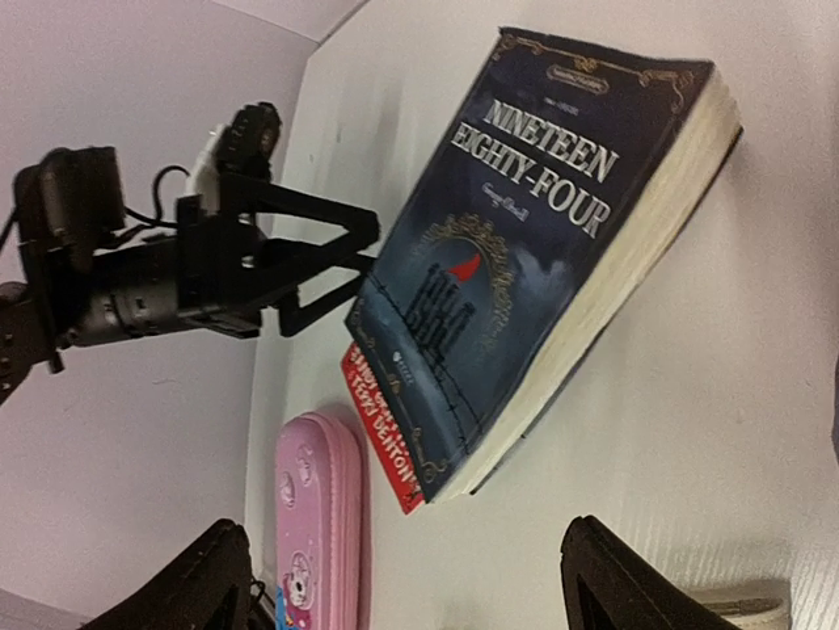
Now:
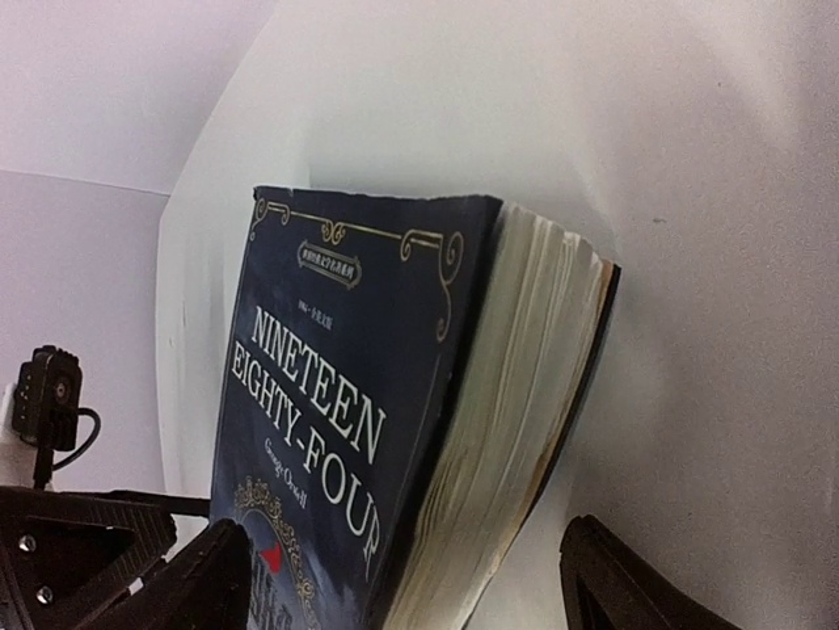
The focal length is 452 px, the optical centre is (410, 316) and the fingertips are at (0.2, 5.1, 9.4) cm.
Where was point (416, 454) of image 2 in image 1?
[646, 164]
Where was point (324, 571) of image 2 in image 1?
[533, 258]
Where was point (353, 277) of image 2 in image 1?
[601, 88]
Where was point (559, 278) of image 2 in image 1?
[723, 110]
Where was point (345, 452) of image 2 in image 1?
[578, 178]
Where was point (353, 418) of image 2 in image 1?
[589, 159]
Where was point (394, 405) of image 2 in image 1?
[627, 150]
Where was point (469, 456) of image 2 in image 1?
[673, 168]
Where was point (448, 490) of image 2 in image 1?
[660, 180]
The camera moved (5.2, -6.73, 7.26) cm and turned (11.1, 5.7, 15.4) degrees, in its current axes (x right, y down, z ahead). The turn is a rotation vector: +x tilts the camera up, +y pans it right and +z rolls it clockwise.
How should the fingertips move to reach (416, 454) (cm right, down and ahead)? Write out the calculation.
In image 1: (646, 164)
Lens distortion: too large to triangulate
Depth ≈ 8.0 cm
Right of the camera = (x - centre x) · depth / focal length = (416 - 410) · 8.0 / 452 = 0.1 cm
Down from the camera = (y - centre y) · depth / focal length = (454 - 316) · 8.0 / 452 = 2.4 cm
Offset = (right, down, depth) - fingertips = (0.1, 2.4, 8.0) - (0.2, 5.1, 9.4) = (-0.1, -2.7, -1.4) cm
Between the fingers? no
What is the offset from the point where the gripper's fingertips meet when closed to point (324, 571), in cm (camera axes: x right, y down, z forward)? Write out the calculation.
In image 1: (533, 258)
Lens distortion: too large to triangulate
Depth ≈ 10.4 cm
Right of the camera ≈ -2.2 cm
Down from the camera ≈ 6.7 cm
Offset = (right, down, depth) - fingertips = (-2.2, 6.7, 10.4) - (0.2, 5.1, 9.4) = (-2.4, 1.6, 1.0) cm
Between the fingers? no
